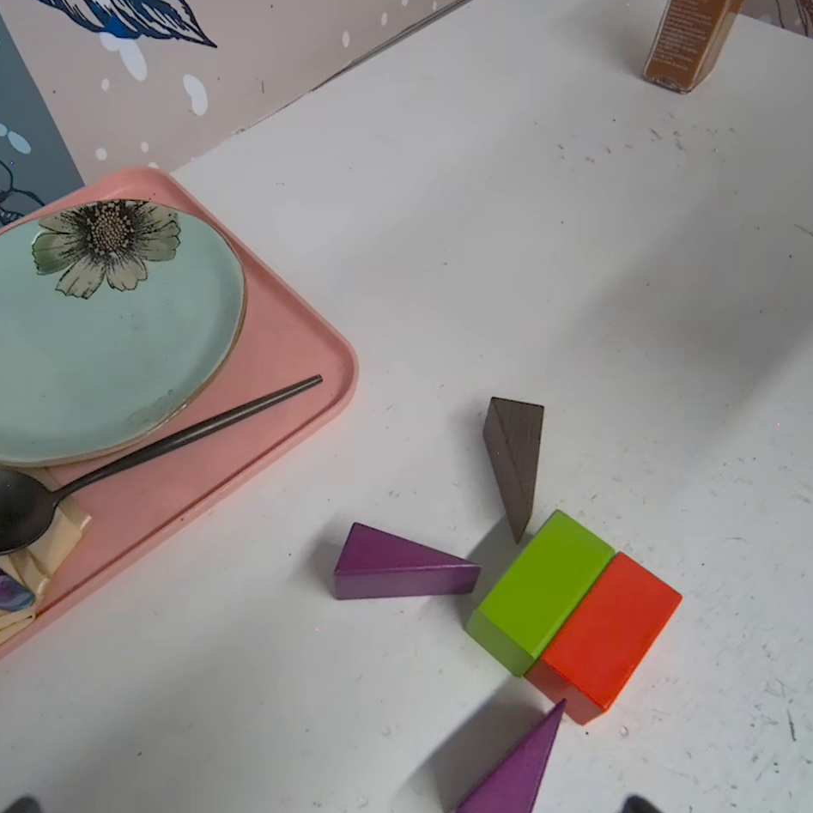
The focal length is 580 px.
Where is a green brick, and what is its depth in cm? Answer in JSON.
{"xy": [530, 603], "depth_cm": 23.8}
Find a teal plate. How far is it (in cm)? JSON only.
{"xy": [78, 328], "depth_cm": 35.8}
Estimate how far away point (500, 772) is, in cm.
20.9
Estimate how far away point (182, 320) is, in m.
0.353
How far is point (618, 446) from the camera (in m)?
0.306
